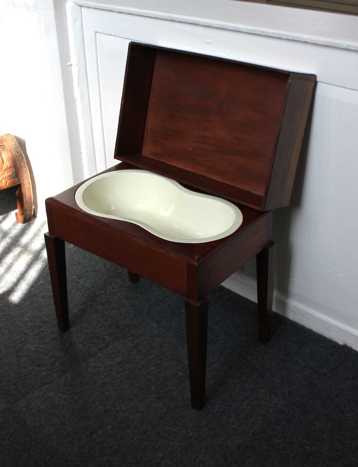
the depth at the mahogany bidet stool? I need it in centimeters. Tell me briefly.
The mahogany bidet stool sits about 225 centimetres away.

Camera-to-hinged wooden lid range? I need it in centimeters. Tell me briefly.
Depth: 221 centimetres.

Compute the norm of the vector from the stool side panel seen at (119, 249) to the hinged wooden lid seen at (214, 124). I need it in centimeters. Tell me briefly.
Around 46 centimetres, point to point.

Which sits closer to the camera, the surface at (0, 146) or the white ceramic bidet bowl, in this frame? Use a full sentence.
The white ceramic bidet bowl is closer to the camera.

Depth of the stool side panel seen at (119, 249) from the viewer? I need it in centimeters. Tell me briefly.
It's roughly 207 centimetres from the lens.

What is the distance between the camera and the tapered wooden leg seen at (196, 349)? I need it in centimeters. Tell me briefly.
Approximately 205 centimetres.

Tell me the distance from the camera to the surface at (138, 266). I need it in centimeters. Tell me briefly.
I'd say 205 centimetres.

